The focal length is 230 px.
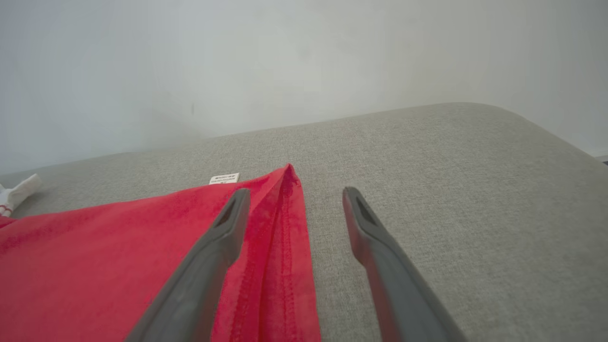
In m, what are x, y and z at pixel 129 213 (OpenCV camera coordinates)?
(-0.142, 0.020, 0.182)

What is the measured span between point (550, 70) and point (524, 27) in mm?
114

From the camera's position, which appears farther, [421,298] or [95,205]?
[95,205]

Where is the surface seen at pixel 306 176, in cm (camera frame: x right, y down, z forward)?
(0.1, -1.0, 20.1)

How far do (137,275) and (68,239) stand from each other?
0.076 meters

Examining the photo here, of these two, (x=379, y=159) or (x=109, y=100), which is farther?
(x=109, y=100)

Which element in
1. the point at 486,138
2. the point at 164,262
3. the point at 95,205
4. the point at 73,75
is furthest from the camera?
the point at 73,75

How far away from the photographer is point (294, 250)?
145 millimetres

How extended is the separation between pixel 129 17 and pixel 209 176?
31.9 cm

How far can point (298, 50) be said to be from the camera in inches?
14.63

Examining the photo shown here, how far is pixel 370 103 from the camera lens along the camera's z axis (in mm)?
431

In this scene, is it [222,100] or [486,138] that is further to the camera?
[222,100]

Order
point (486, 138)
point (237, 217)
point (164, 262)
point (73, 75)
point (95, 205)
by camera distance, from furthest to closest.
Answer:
point (73, 75) > point (486, 138) > point (95, 205) > point (164, 262) > point (237, 217)

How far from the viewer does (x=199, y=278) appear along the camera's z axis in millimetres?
65

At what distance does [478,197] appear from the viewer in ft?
0.538

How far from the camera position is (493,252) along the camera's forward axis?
13.1cm

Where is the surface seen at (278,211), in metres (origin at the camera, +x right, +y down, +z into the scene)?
(-0.020, 0.017, 0.169)

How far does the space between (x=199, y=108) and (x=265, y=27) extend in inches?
7.05

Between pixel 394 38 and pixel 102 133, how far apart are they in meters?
0.558

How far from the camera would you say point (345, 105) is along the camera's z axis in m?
0.430

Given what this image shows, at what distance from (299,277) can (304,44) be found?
368mm

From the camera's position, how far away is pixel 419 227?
0.149 meters

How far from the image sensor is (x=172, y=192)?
0.204 m
